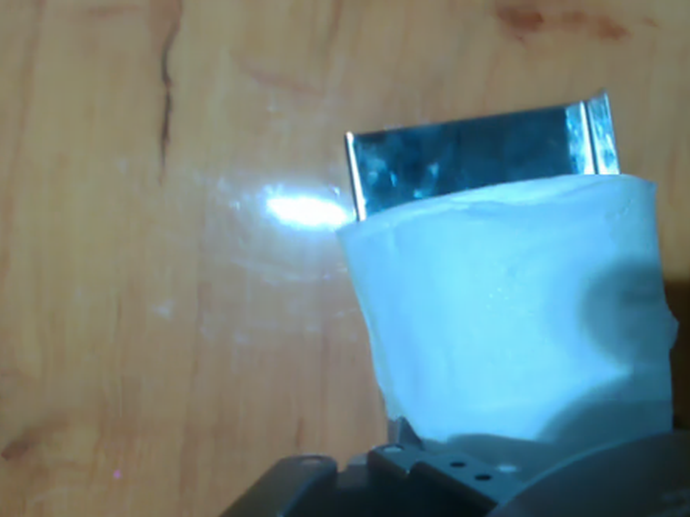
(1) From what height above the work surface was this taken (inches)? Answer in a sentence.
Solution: The camera is at 11 in.
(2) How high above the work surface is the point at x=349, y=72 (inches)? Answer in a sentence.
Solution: It's 0 in up.
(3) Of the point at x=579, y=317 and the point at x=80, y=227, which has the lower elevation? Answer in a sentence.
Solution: The point at x=80, y=227 is lower.
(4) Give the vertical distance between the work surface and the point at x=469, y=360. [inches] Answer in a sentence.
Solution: It's 3 in up.
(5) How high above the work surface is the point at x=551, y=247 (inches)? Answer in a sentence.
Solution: Its height is 3 in.
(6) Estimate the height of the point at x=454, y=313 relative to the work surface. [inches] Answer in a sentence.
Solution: Its height is 3 in.
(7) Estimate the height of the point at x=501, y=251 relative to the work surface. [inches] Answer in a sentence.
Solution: It's 3 in up.
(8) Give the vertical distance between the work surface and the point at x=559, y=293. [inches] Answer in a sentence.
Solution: It's 3 in up.
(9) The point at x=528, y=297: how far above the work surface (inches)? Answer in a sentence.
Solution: Its height is 3 in.
